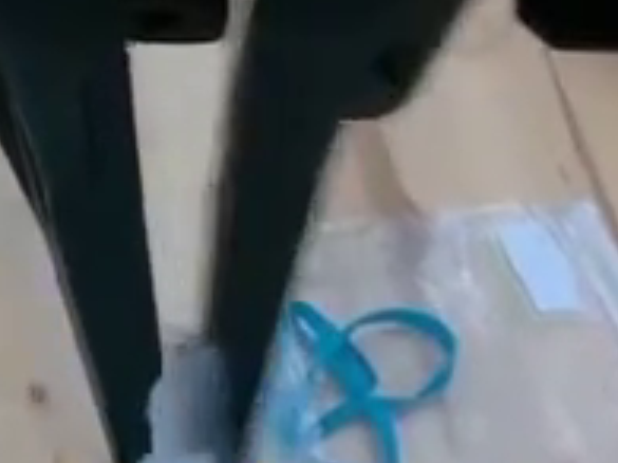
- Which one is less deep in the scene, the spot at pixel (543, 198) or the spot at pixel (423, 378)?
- the spot at pixel (423, 378)
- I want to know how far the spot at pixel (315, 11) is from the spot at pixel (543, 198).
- 32.3cm
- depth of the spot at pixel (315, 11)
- 12.7cm
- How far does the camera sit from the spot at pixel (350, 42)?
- 12.8cm
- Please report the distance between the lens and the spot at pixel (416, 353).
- 37.5cm
